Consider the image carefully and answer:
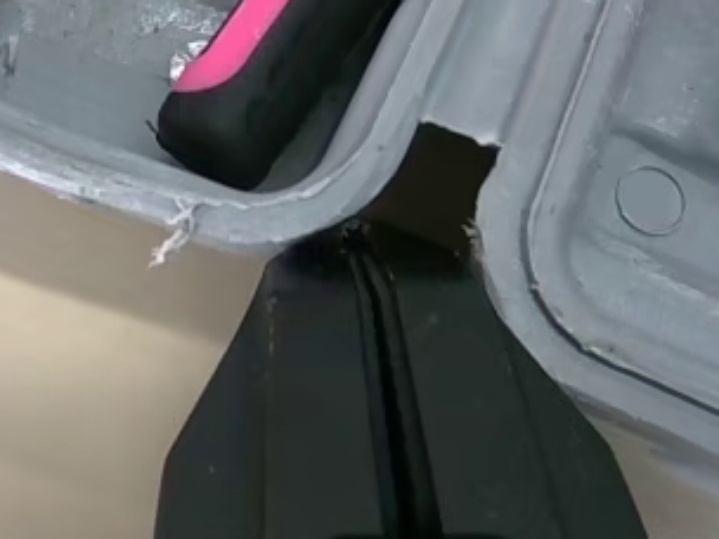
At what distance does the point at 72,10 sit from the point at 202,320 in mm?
38

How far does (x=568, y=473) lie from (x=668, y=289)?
29 mm

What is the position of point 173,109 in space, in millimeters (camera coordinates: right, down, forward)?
(-18, -16, 89)

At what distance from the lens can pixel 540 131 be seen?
0.09 meters

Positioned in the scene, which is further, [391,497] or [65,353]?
[65,353]

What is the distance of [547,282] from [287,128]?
0.097 ft

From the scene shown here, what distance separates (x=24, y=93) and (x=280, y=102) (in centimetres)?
3.1

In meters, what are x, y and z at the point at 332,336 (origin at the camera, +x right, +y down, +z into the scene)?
(-0.002, 0.005, 0.071)

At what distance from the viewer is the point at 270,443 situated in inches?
2.48

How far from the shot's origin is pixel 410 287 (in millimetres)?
76

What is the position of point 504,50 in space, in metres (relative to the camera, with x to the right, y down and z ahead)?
(0.013, -0.020, 0.086)

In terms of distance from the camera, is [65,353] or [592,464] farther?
[65,353]

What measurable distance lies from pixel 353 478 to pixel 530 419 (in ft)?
0.05

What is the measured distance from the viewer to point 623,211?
10.3 centimetres

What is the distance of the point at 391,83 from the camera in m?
0.08

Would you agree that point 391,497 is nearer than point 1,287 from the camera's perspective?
Yes

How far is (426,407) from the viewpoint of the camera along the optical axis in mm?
67

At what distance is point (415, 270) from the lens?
0.08 m

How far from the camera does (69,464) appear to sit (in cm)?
9.8

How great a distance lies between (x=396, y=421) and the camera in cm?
6.8
